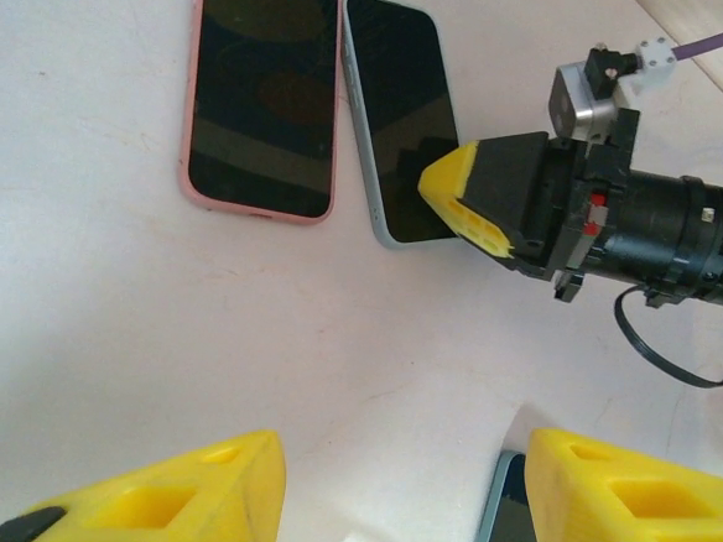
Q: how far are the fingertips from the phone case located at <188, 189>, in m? I estimate 0.160m.
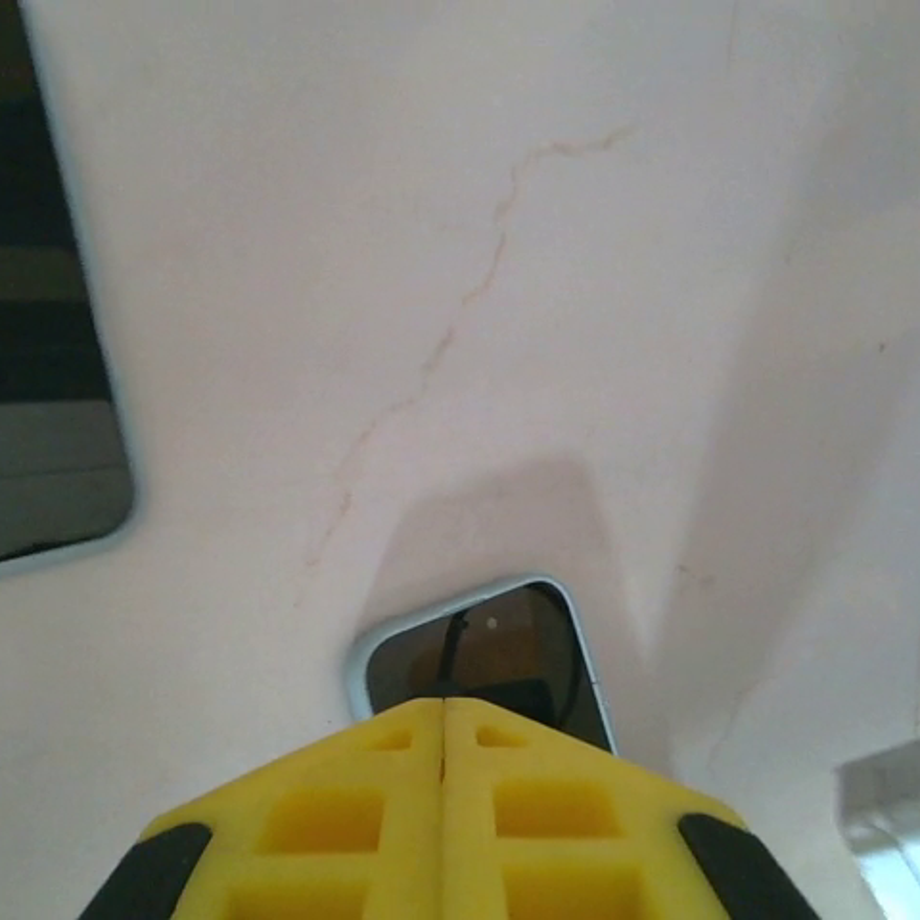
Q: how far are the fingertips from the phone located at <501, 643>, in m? I estimate 0.137m.
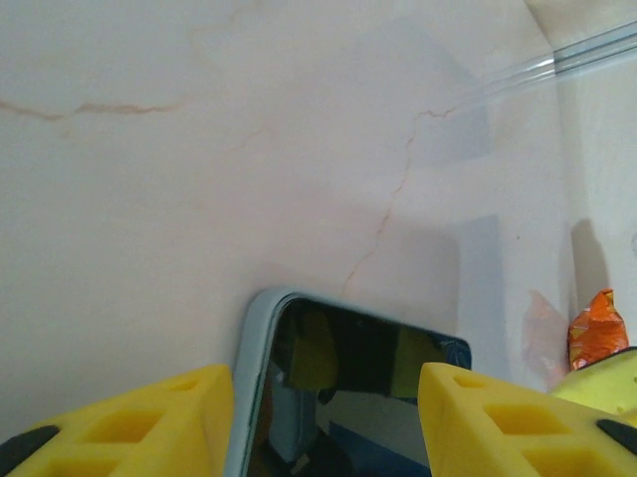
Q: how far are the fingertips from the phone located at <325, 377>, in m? I estimate 0.053m.
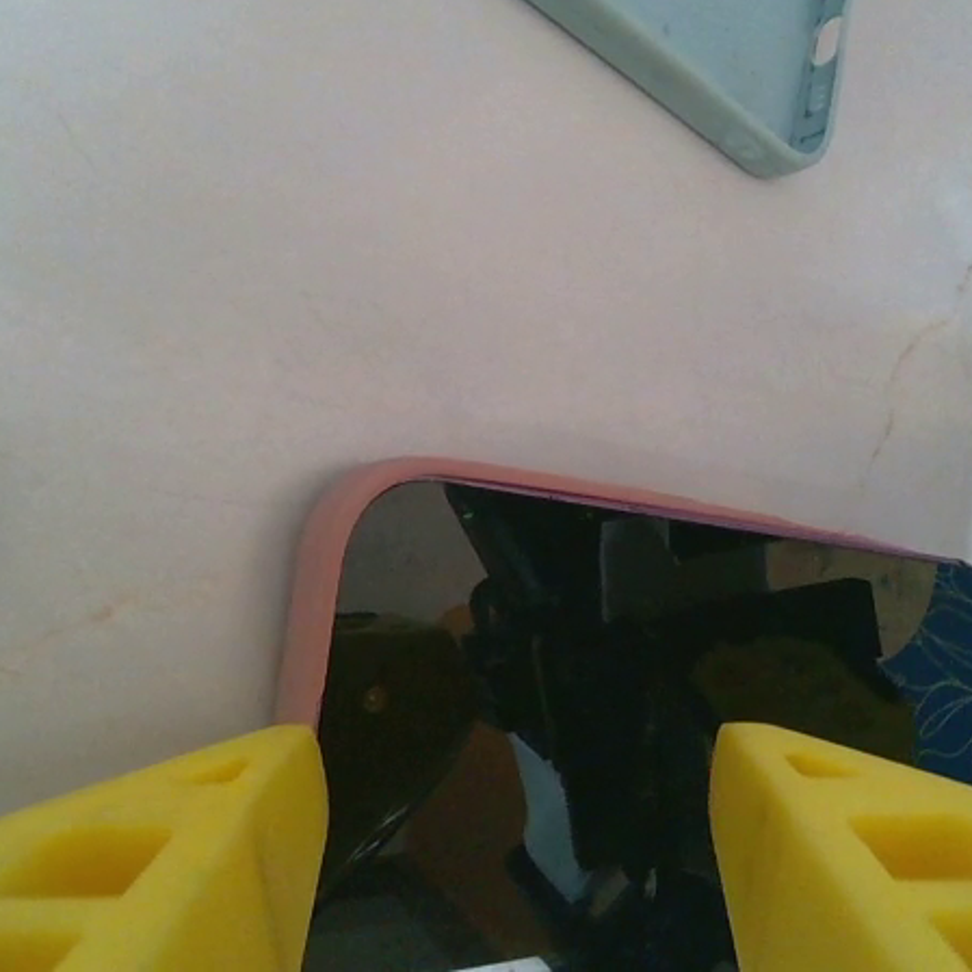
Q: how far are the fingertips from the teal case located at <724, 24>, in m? I estimate 0.142m.
